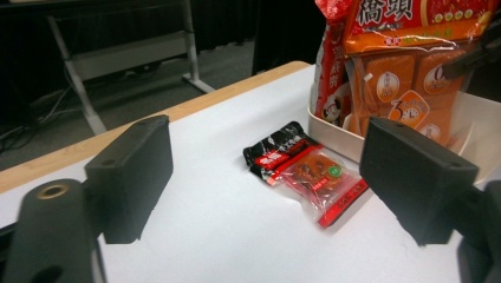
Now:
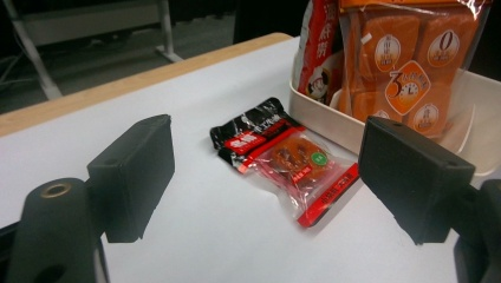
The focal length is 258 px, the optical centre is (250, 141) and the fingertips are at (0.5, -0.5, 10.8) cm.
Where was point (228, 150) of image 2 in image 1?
[258, 166]
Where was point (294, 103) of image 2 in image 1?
[312, 125]
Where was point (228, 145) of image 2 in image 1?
[258, 162]
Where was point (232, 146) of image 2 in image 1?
[261, 163]
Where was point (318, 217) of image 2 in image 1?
[335, 219]
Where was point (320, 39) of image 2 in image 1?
[331, 73]
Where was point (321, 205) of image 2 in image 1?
[337, 209]
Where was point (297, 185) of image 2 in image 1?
[317, 193]
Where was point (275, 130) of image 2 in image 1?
[297, 148]
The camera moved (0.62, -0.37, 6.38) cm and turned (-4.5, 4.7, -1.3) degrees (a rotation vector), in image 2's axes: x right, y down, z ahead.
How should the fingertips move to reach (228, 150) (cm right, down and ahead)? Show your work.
In image 1: (258, 166)
Lens distortion: small
Without the rotation = (258, 166) rotated by (4.5, -4.7, 1.3) degrees = (236, 146)
Parallax in x = 236 - 228 = 8 px, too small to triangulate
Depth ≈ 29.0 cm
Right of the camera = (x - centre x) * depth / focal length = (228 - 250) * 29.0 / 258 = -2.5 cm
Down from the camera = (y - centre y) * depth / focal length = (150 - 141) * 29.0 / 258 = 1.0 cm
From the fingertips = (right, down, depth) - fingertips = (-2.5, 1.0, 29.0) - (0.5, -0.5, 10.8) = (-3.0, 1.5, 18.2) cm
If I closed now, would that point be between the fingertips? no
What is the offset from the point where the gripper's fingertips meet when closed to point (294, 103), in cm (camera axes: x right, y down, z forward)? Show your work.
In image 1: (312, 125)
Lens distortion: small
Without the rotation = (312, 125) rotated by (4.5, -4.7, 1.3) degrees = (291, 106)
Parallax in x = 291 - 294 = -3 px, too small to triangulate
Depth ≈ 32.6 cm
Right of the camera = (x - centre x) * depth / focal length = (294 - 250) * 32.6 / 258 = 5.6 cm
Down from the camera = (y - centre y) * depth / focal length = (103 - 141) * 32.6 / 258 = -4.8 cm
From the fingertips = (right, down, depth) - fingertips = (5.6, -4.8, 32.6) - (0.5, -0.5, 10.8) = (5.1, -4.3, 21.8) cm
If I closed now, would that point be between the fingertips? no
